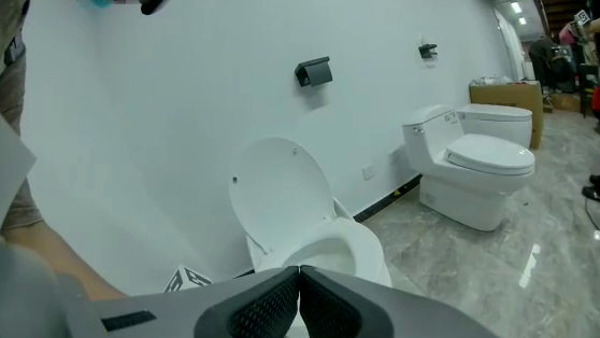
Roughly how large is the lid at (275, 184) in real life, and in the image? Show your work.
Real size ≈ 38.7 cm
Endpoints: (253, 144), (301, 232)
Size in pixels = √((301 − 253)² + (232 − 144)²) = 100 px
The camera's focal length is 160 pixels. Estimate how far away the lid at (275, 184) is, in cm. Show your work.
Distance = focal length × real size / size in pixels = 160 × 38.7 / 100 = 61.9 cm
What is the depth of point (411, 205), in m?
1.061
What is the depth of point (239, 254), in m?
0.991
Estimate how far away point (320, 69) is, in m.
0.718
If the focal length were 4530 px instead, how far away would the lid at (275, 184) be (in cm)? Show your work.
Distance = focal length × real size / size in pixels = 4530 × 38.7 / 100 = 1753.1 cm
